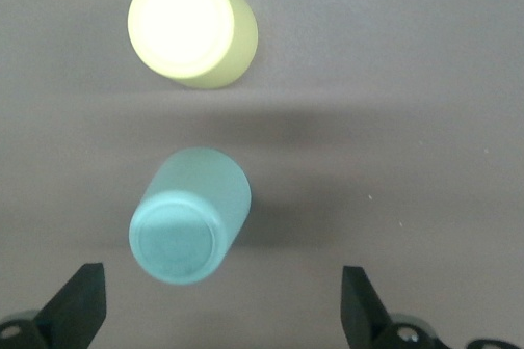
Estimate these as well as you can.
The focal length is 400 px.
The side offset from the fingertips to the light blue cup at [192, 211] works out to 2.2 cm left.
The side offset from the fingertips to the yellow cup at [192, 26] works out to 2.0 cm left.
In the gripper's frame, the yellow cup at [192, 26] sits relative to its pointing line, up or down, at 10.7 cm up.
